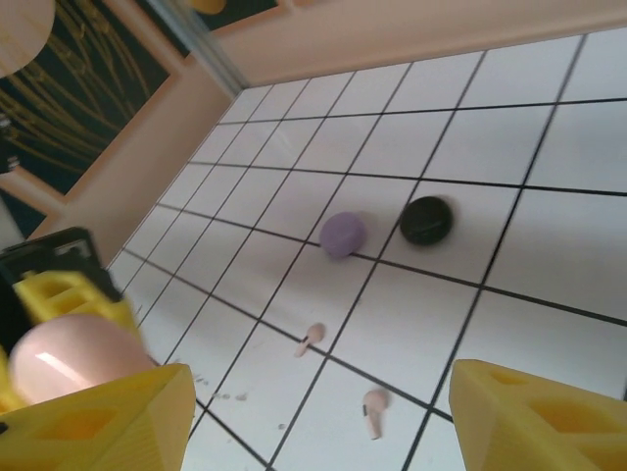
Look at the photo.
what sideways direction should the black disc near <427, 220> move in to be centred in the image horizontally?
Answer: left
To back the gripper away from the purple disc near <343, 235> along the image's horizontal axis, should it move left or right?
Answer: left
